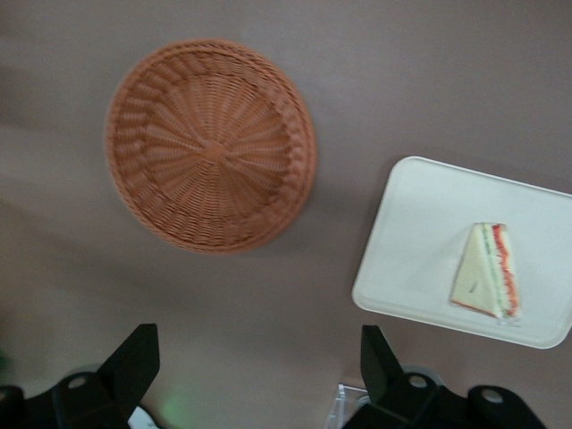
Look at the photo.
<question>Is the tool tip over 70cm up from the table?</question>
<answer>no</answer>
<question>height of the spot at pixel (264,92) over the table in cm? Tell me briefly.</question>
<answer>The spot at pixel (264,92) is 1.9cm above the table.</answer>
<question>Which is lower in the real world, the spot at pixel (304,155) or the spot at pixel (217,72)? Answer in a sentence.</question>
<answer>Of the spot at pixel (304,155) and the spot at pixel (217,72), the spot at pixel (217,72) is lower.</answer>
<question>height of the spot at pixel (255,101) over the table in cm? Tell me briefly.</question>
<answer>The spot at pixel (255,101) is 1.5cm above the table.</answer>
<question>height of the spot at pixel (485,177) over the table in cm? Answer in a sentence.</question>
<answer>Relative to the table, the height of the spot at pixel (485,177) is 0.0cm.</answer>
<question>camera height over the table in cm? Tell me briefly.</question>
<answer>The lens's height over the table is 53.1cm.</answer>
